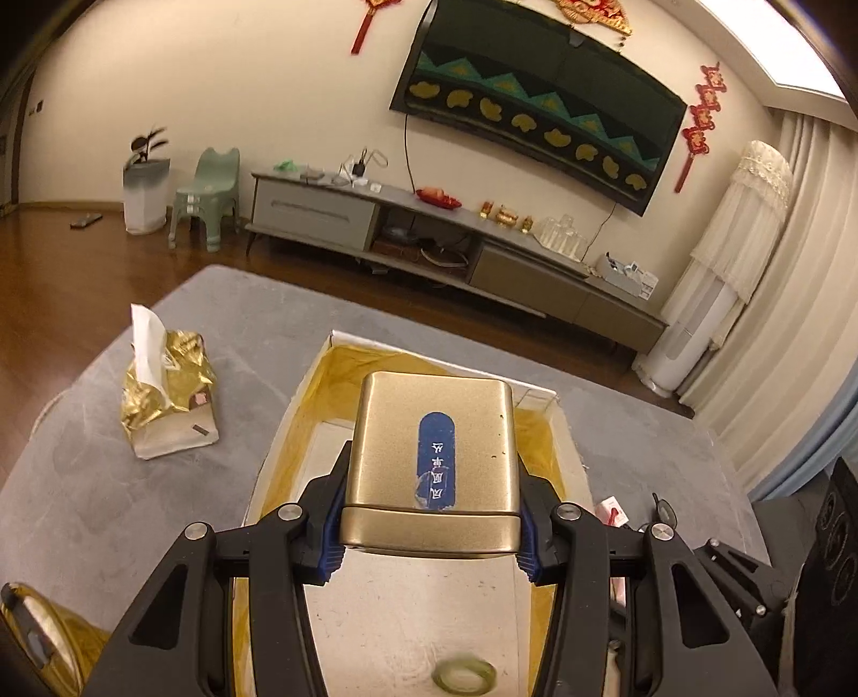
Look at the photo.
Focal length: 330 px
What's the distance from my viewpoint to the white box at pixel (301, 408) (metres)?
It's roughly 0.230 m from the lens.

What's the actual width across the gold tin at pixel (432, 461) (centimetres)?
Maybe 4.8 cm.

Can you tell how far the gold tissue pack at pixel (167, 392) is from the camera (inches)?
I'd say 8.9 in.

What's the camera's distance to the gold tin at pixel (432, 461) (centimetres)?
The camera is 9.0 cm from the gold tin at pixel (432, 461).

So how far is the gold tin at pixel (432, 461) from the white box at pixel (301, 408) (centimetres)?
Estimated: 17.0 cm.

